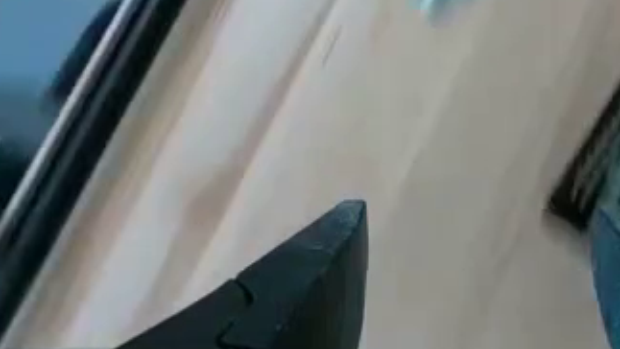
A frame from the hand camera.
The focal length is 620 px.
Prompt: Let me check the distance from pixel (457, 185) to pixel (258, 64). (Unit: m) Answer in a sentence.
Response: A string stretched from pixel (457, 185) to pixel (258, 64) would measure 0.14m.

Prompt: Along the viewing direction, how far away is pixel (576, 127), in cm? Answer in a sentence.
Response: From the lens, pixel (576, 127) is about 30cm away.

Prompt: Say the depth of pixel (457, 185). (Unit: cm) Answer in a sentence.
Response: The depth of pixel (457, 185) is 32cm.

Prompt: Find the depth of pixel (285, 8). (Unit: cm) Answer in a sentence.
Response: Measured from the camera, pixel (285, 8) is 38cm away.

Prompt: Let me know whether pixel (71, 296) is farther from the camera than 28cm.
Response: yes

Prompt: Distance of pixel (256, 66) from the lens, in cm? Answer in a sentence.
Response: Pixel (256, 66) sits 39cm from the camera.

